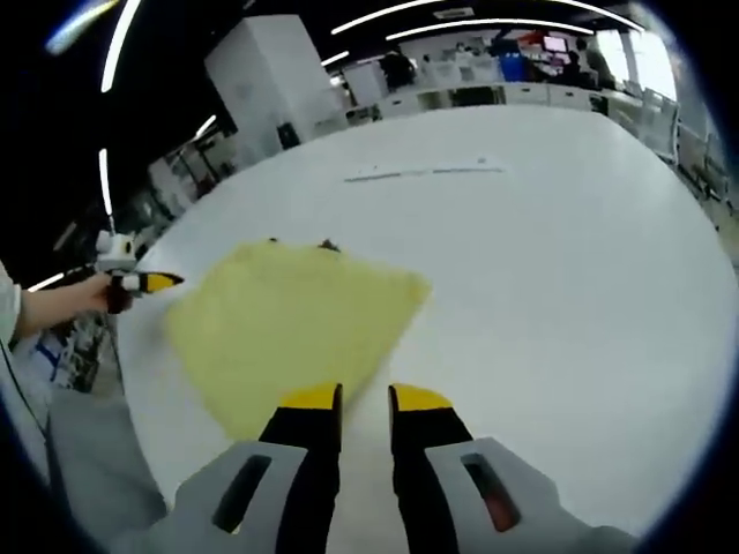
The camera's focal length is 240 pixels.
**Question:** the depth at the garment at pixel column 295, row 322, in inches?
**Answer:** Approximately 8.4 in.

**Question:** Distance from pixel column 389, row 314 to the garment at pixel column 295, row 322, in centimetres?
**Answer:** Somewhere around 8.8 cm.

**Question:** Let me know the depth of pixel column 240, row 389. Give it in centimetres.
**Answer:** Looks like 18.0 cm.

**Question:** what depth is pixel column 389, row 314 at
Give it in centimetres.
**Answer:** I'd say 18.7 cm.

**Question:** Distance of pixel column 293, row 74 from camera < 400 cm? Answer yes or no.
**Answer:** yes

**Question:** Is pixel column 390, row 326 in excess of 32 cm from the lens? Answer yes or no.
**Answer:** no

